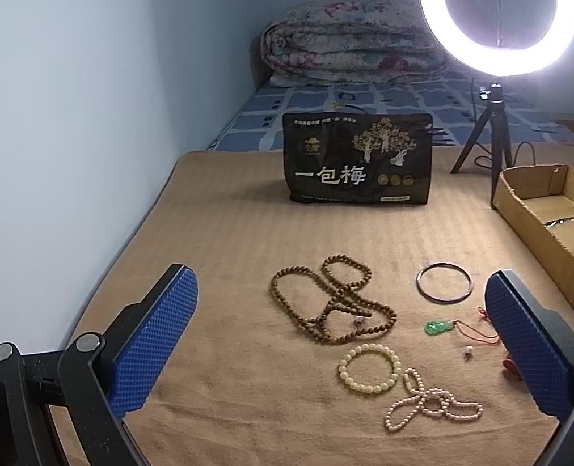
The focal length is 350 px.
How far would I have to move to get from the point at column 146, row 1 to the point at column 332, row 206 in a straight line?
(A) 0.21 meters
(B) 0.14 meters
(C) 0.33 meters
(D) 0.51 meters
D
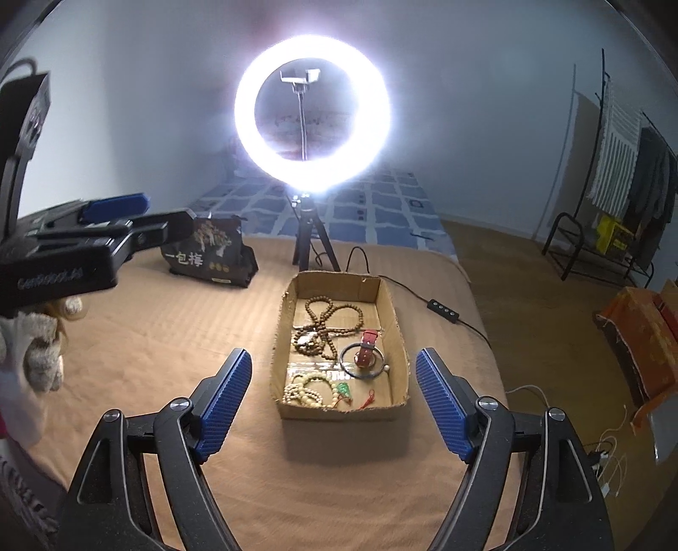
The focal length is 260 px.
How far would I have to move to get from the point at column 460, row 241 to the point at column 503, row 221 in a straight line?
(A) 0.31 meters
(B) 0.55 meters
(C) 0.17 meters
B
